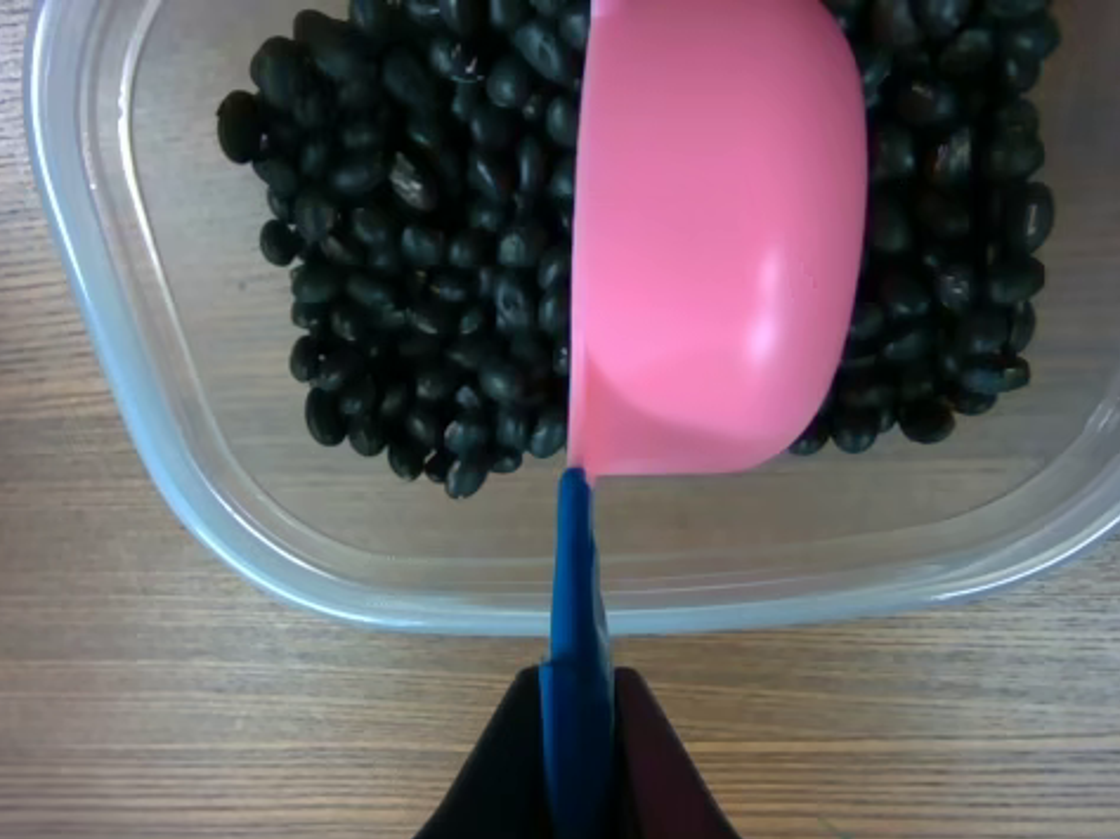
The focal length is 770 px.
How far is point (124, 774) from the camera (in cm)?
26.3
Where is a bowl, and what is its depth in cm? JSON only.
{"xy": [830, 535], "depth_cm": 19.9}
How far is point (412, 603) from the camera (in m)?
0.132
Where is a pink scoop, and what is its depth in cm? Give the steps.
Pixel: (724, 154)
Edges: (575, 237), (861, 243)
Size in the image = √((861 - 575)² + (243 - 237)²) = 286 px
Real size ≈ 4.2 cm
Distance from the camera = focal length × real size / size in the image = 770 × 4.2 / 286 = 11.3 cm
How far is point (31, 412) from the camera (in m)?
0.209
